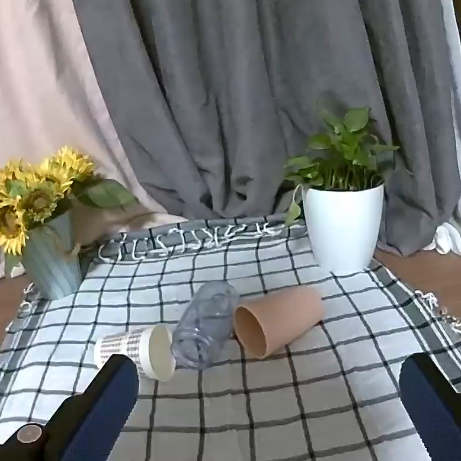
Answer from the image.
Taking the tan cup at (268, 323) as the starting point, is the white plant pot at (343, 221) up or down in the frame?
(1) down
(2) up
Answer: (2) up
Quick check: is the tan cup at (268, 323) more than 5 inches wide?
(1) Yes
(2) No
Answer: (2) No
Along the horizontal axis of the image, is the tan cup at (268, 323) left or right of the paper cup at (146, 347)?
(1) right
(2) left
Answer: (1) right
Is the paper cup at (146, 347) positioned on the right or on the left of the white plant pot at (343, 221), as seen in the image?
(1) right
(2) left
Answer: (2) left
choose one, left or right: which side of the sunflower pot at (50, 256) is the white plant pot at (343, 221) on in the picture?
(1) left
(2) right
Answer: (2) right
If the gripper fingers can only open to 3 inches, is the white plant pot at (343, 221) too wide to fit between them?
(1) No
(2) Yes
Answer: (2) Yes
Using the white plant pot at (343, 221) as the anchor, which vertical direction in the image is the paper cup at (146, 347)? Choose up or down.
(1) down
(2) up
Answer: (1) down
